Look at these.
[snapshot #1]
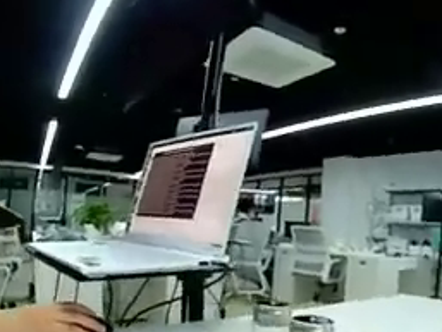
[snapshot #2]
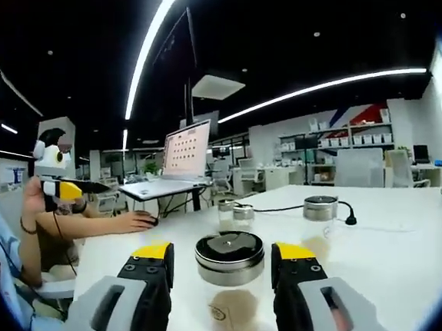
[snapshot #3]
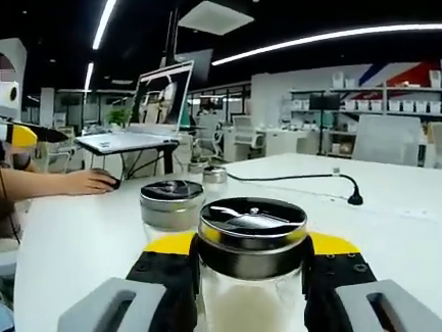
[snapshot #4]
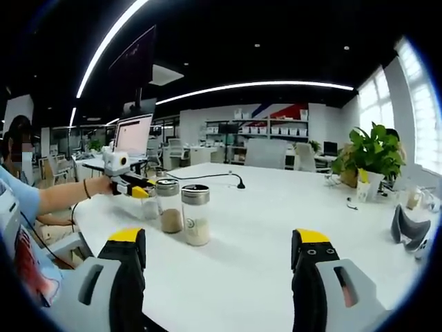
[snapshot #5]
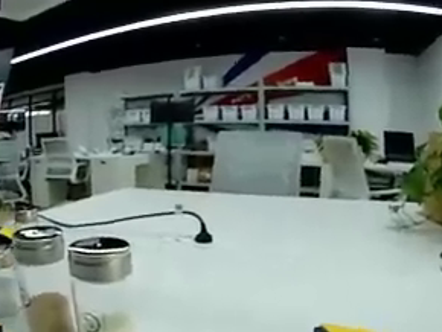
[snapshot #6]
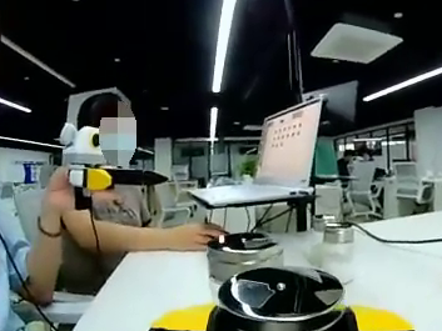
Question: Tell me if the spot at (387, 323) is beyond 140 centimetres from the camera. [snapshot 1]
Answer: no

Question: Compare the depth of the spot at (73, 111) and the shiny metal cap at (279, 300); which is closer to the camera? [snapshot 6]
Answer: the shiny metal cap at (279, 300)

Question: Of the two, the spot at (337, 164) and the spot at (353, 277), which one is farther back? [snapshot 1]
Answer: the spot at (337, 164)

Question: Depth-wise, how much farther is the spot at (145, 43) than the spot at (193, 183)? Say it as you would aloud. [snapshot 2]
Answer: eighty-seven centimetres

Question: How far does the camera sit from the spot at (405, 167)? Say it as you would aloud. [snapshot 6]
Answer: three hundred twenty-two centimetres

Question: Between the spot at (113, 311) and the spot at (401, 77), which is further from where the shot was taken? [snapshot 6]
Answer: the spot at (401, 77)

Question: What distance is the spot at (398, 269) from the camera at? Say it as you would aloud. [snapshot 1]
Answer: three hundred ten centimetres

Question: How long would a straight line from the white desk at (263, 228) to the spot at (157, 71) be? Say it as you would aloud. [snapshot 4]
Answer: three hundred forty centimetres

